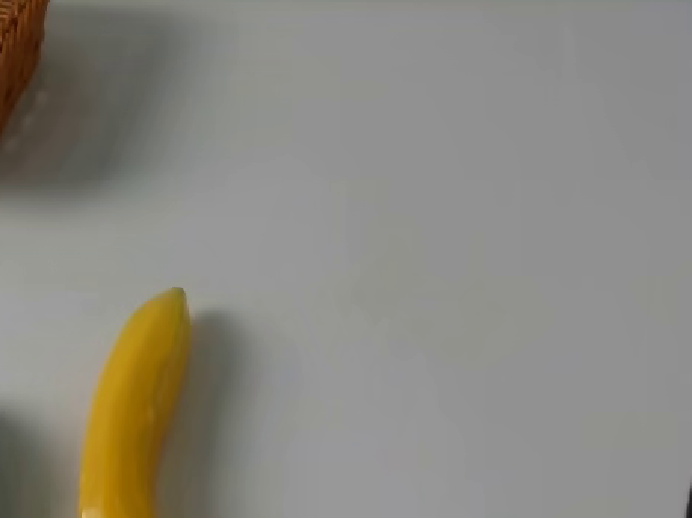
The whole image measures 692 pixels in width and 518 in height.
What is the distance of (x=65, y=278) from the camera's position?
483mm

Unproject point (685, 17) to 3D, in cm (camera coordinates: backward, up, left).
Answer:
(-66.2, 16.9, -23.6)

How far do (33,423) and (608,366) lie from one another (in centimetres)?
27.4

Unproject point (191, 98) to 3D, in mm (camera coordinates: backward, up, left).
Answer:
(-590, 104, 100)

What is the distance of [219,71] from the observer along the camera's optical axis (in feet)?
2.007

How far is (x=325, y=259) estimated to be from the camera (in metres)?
0.497

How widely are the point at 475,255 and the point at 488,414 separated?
0.331ft

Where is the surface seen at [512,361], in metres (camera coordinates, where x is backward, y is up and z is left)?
(-0.454, -0.050, -0.081)

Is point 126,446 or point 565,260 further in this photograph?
point 565,260

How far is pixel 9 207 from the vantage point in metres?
0.518

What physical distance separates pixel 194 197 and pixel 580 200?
0.221 metres

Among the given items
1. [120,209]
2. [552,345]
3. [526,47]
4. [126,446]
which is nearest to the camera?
[126,446]

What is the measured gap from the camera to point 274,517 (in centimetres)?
39.5

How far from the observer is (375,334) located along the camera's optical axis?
1.521 feet

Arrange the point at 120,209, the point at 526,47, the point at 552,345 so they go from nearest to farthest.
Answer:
the point at 552,345 < the point at 120,209 < the point at 526,47

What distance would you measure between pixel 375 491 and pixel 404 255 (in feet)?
0.466

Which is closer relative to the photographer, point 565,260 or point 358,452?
point 358,452

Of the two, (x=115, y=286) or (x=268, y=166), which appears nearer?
(x=115, y=286)

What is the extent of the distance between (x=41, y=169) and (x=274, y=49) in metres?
0.184

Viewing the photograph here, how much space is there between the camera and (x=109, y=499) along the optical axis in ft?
1.197

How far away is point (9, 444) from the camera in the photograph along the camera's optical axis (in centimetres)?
41.4

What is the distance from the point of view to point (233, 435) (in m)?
0.421

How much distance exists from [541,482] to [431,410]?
2.27 inches
